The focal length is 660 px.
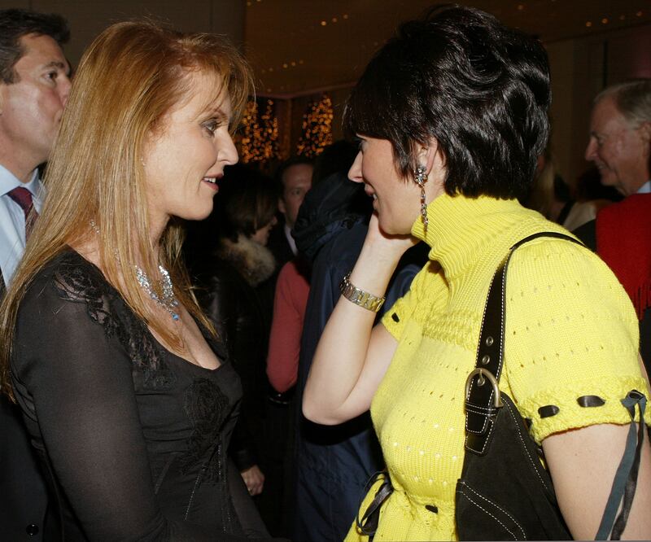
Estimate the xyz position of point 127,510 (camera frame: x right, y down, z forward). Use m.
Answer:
(-0.35, 0.42, 1.16)

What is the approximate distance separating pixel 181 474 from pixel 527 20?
25.0 feet

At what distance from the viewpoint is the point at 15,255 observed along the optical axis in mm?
2035

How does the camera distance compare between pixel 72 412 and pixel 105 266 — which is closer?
pixel 72 412

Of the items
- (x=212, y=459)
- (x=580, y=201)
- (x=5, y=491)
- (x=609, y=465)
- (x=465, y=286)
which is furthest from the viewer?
(x=580, y=201)

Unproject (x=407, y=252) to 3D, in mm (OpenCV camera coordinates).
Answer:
(250, -56, 2002)

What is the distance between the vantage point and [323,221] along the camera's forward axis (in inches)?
86.7

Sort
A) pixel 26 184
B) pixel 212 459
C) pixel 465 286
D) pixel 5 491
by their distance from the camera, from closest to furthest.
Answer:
1. pixel 465 286
2. pixel 212 459
3. pixel 5 491
4. pixel 26 184

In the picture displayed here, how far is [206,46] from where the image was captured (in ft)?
5.14

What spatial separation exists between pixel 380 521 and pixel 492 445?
0.44m

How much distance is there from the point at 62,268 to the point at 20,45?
1.51m

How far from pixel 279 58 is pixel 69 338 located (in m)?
9.81

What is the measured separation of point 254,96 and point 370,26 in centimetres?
695

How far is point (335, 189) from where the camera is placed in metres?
2.21

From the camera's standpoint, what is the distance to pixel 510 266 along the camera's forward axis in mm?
1125

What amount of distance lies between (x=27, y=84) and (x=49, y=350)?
1.56 metres

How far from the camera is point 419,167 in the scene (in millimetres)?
1371

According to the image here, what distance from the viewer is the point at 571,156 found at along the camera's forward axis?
26.9 feet

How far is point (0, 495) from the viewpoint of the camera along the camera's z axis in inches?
73.1

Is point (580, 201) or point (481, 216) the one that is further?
point (580, 201)

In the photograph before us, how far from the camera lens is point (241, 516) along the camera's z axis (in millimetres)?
1650

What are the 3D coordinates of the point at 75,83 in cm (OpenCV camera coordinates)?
(-54, -41, 142)

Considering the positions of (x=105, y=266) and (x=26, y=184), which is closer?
(x=105, y=266)
